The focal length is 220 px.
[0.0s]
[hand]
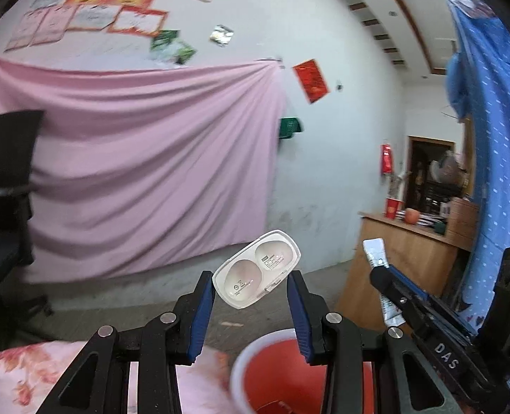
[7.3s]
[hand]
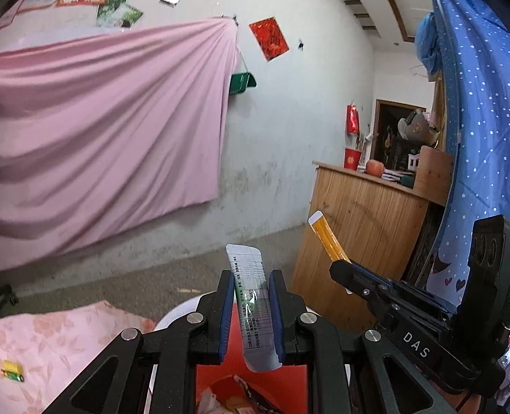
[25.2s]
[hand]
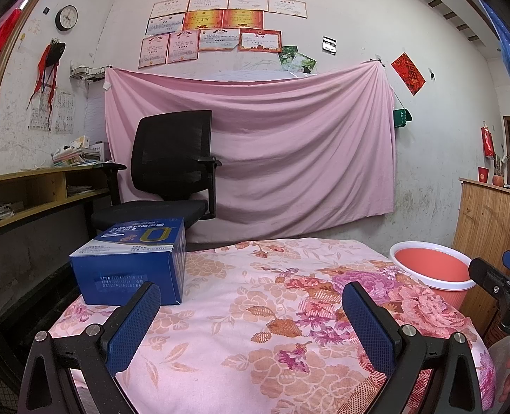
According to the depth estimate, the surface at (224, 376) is 12.4 centimeters from the camera.
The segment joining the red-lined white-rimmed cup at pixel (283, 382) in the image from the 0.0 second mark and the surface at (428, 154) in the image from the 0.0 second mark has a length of 416.0 centimeters.
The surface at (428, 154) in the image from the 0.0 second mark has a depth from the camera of 285.2 centimeters.
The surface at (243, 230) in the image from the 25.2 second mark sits 123.6 centimeters from the camera.
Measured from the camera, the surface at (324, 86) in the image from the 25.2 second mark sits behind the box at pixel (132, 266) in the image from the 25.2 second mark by 93.7 centimeters.
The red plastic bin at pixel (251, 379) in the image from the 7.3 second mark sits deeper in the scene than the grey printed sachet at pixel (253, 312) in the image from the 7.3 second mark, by 29.4 centimeters.
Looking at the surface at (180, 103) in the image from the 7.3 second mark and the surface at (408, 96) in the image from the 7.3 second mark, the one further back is the surface at (408, 96) in the image from the 7.3 second mark.
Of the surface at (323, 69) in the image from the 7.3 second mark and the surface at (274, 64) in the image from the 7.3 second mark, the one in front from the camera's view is the surface at (274, 64) in the image from the 7.3 second mark.
